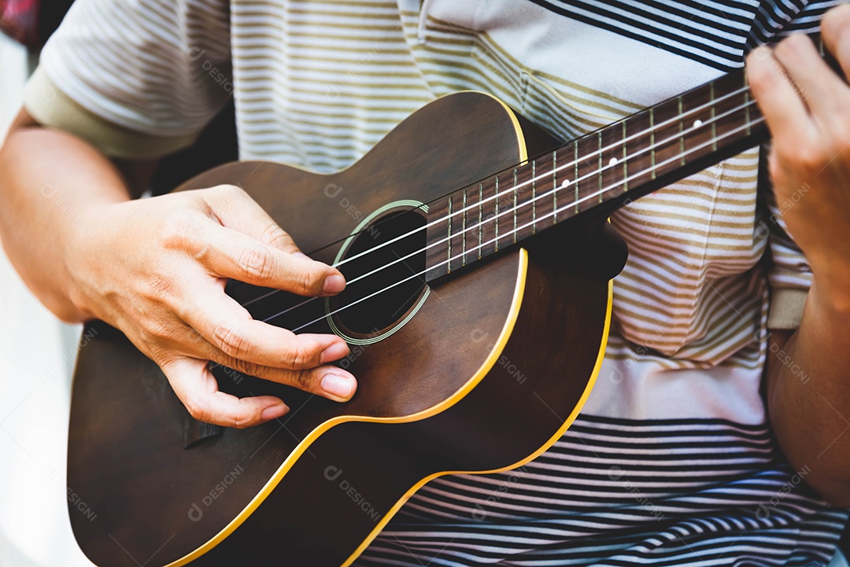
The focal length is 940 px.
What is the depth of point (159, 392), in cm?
60.8
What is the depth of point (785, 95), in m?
0.416
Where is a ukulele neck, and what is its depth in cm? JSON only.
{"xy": [596, 170], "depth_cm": 47.5}
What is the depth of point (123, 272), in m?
0.596
